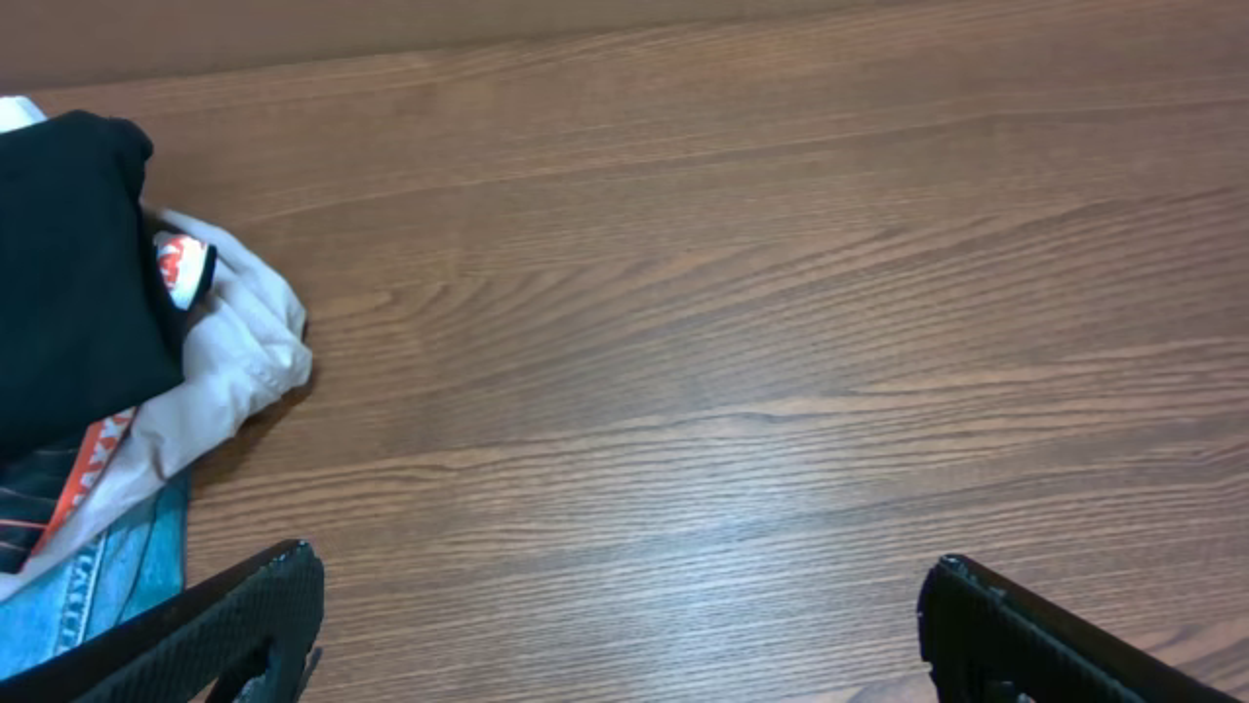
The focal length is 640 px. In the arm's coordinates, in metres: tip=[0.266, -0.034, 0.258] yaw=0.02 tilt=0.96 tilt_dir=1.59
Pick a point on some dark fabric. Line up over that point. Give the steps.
Dark fabric: at (92, 325)
Spot straight below the gripper: (616, 664)
Error right in the picture ≈ -0.224 m
Error up in the picture ≈ 0.119 m
Picture right, in the arm's axes = (cos(yaw), sin(yaw)) = (cos(0.02), sin(0.02)) = (1.000, 0.020)
Picture up, in the arm's axes = (-sin(yaw), cos(yaw)) = (-0.020, 1.000)
Move = error right * picture right + error up * picture up = -0.224 * (1.000, 0.020) + 0.119 * (-0.020, 1.000) = (-0.226, 0.115) m
Target = tip + move = (0.266, -0.034) + (-0.226, 0.115) = (0.040, 0.081) m
Distance to move = sqrt((-0.226)^2 + 0.115^2) = 0.254 m
Lined up to begin with (within 0.02 m)? 0.254 >= 0.02, so no
